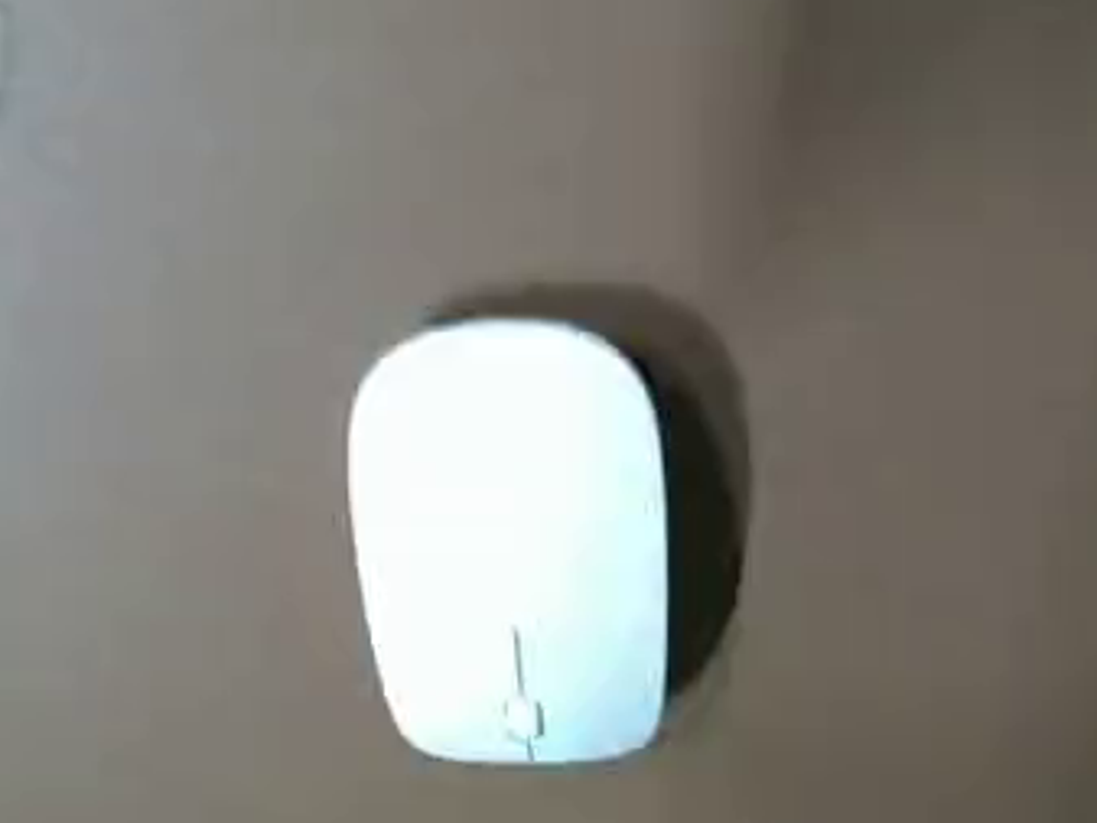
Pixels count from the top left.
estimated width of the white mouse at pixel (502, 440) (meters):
0.060
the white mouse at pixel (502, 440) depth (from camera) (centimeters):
23.3
